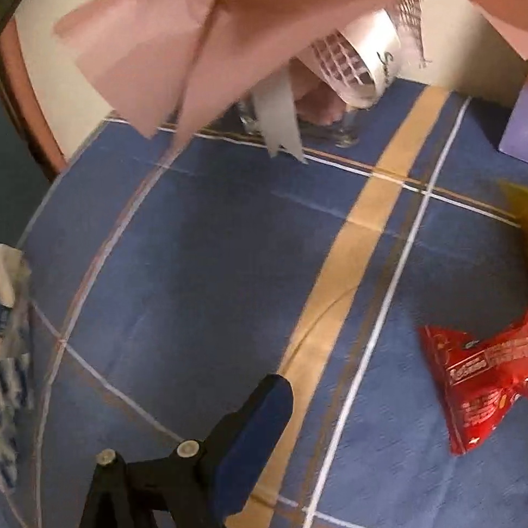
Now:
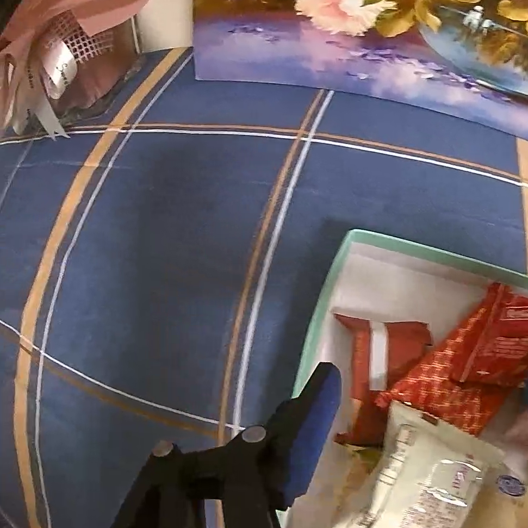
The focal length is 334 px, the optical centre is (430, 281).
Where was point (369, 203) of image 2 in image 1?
out of view
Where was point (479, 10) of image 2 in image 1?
out of view
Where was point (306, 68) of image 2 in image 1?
out of view
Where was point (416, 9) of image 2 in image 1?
out of view
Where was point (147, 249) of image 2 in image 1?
out of view
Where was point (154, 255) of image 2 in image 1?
out of view
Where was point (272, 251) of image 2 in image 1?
out of view
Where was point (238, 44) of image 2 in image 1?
out of view
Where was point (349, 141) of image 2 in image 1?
out of view
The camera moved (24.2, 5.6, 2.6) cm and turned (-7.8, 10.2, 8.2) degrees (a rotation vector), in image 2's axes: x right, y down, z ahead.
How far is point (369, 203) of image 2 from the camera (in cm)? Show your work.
Match in image 1: out of view, so can't triangulate
Estimated depth ≈ 24.3 cm
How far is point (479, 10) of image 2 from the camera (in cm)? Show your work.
Match in image 1: out of view, so can't triangulate
Estimated depth ≈ 20.7 cm
